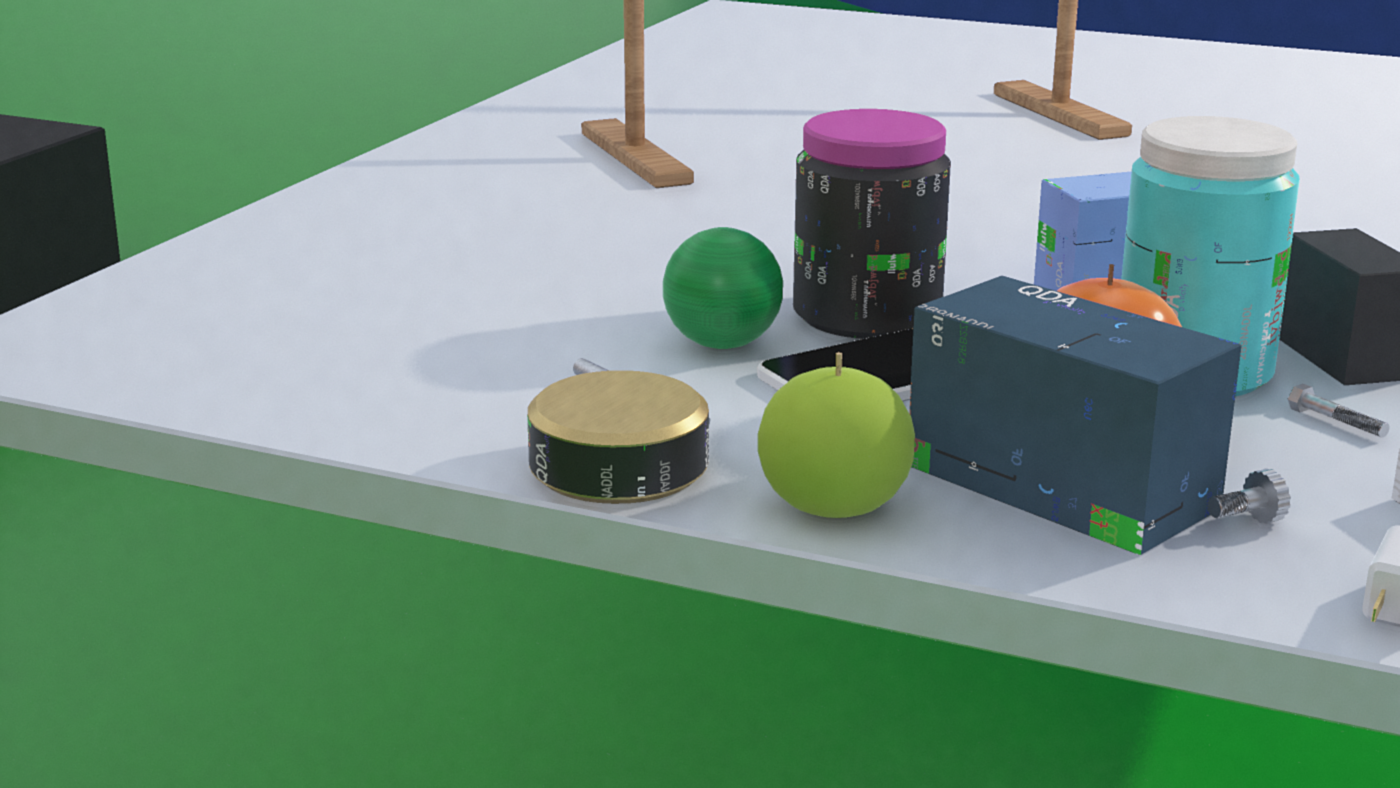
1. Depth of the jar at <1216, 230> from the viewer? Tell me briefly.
Maybe 37.1 inches.
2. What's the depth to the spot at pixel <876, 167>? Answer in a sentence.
The camera is 40.2 inches from the spot at pixel <876, 167>.
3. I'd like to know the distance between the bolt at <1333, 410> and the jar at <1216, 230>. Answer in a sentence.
It's about 4.3 inches.
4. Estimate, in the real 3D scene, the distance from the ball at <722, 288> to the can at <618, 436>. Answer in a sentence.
The distance is about 7.1 inches.
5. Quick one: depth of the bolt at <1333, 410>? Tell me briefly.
37.3 inches, roughly.
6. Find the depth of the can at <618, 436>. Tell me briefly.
About 33.4 inches.
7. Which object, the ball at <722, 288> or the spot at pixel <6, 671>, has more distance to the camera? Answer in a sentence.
The more distant is the spot at pixel <6, 671>.
